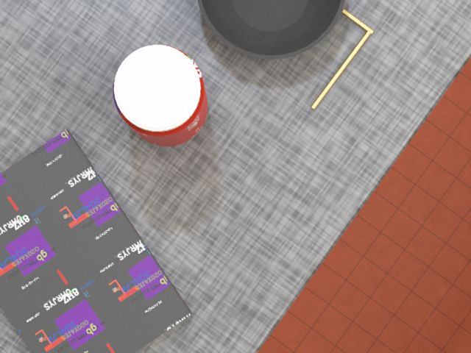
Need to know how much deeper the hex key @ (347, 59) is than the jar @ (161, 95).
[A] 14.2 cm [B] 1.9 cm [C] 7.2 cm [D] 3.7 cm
[A]
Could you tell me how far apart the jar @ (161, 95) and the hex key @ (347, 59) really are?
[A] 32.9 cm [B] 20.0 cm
[B]
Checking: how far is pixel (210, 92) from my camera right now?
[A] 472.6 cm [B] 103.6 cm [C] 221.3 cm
[B]
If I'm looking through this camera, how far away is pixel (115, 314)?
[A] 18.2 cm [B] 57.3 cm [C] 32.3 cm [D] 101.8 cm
[D]
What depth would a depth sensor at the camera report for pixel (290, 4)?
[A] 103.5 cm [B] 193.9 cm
[A]
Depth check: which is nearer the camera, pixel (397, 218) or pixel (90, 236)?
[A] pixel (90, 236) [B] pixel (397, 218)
[A]
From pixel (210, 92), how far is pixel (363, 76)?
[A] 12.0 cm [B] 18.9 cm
[A]
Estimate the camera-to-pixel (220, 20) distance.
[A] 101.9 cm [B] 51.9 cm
[A]
